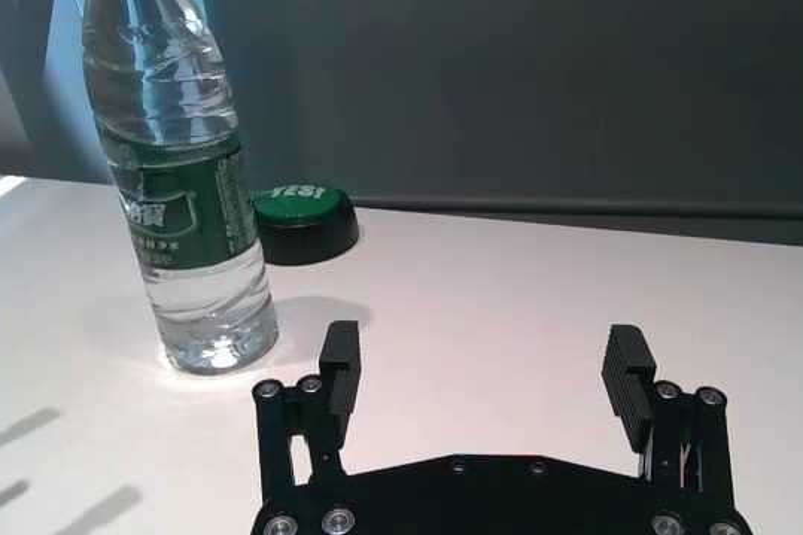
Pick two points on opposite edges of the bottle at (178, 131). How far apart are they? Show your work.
True size ~ 5.9 cm
Edges: (104, 151), (236, 116)
Size in pixels = sqrt((236 - 104)**2 + (151 - 116)**2) = 137 px
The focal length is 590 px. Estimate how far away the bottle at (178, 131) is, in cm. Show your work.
Distance = focal length * true size / size in pixels = 590 * 5.9 / 137 = 25.4 cm
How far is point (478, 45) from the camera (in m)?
0.875
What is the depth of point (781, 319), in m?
0.358
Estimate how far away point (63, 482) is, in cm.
25.6
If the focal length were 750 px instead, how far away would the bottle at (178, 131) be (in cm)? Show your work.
Distance = focal length * true size / size in pixels = 750 * 5.9 / 137 = 32.3 cm
